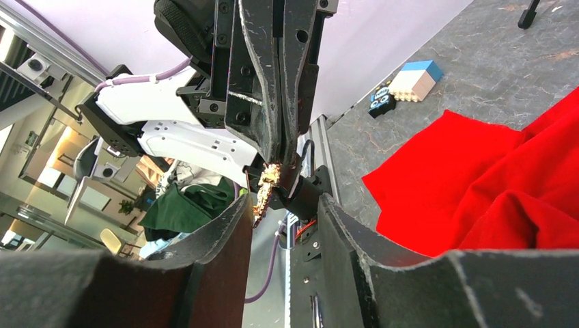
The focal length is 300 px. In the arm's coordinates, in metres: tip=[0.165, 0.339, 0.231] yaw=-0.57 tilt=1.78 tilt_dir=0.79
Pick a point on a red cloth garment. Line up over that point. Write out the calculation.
Red cloth garment: at (473, 189)
Going straight down, the gripper lands at: (284, 198)
Offset right in the image ≈ 0.068 m
Offset up in the image ≈ 0.109 m
Image right, in the arm's axes = (cos(yaw), sin(yaw)) = (cos(-0.57), sin(-0.57)) = (0.842, -0.540)
Image up, in the arm's axes = (-sin(yaw), cos(yaw)) = (0.540, 0.842)
Move = offset right × image right + offset up × image up = 0.068 × (0.842, -0.540) + 0.109 × (0.540, 0.842) = (0.116, 0.055) m
New position = tip + move = (0.165, 0.339) + (0.116, 0.055) = (0.281, 0.394) m
Distance to move = √(0.116² + 0.055²) = 0.128 m
Already lined up (within 0.02 m)? 0.128 ≥ 0.02, so no
